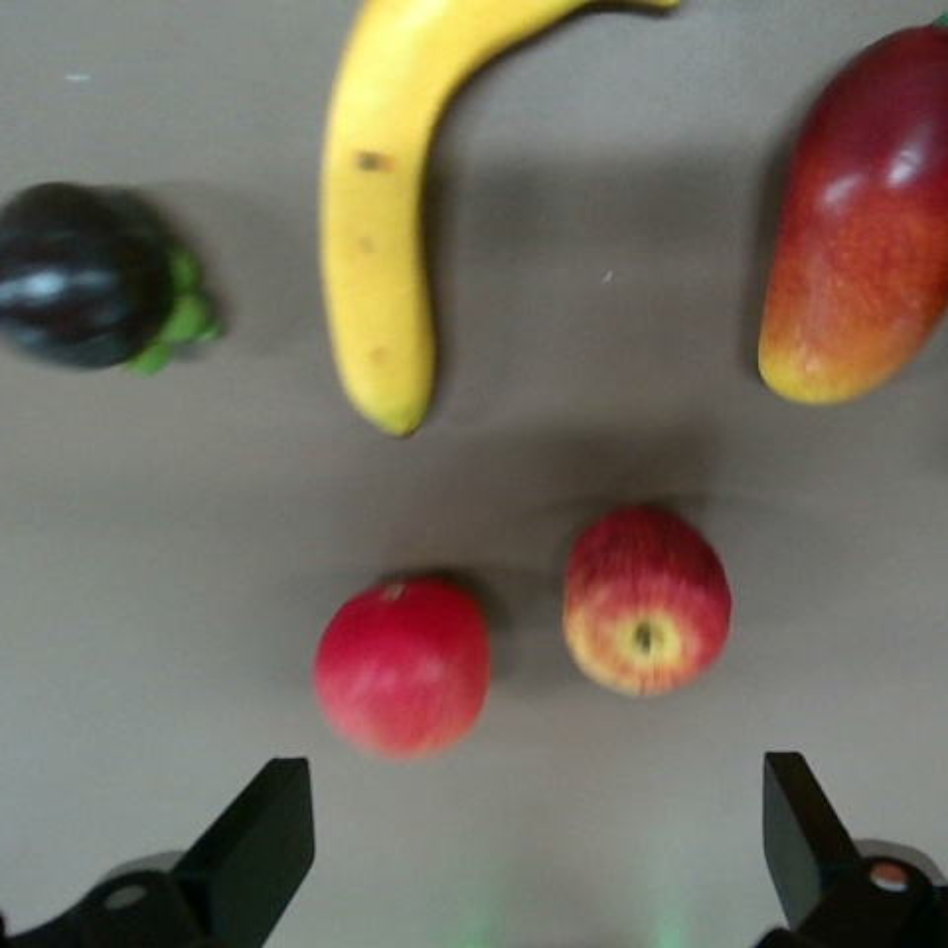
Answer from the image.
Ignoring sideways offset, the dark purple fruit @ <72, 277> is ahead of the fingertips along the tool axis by 9.1 centimeters.
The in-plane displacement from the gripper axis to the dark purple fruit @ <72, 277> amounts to 15.7 centimeters to the left and 12.1 centimeters up.
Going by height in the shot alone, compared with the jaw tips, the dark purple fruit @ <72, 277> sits higher.
